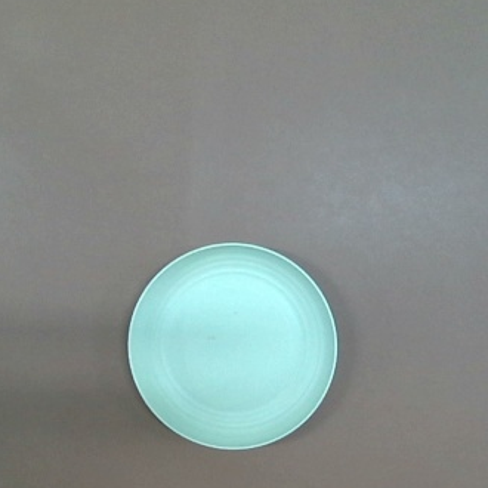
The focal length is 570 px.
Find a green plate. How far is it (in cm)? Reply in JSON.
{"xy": [232, 334], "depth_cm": 62.9}
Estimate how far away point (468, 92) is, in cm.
58.8
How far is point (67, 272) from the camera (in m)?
0.633
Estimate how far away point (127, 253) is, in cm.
62.7
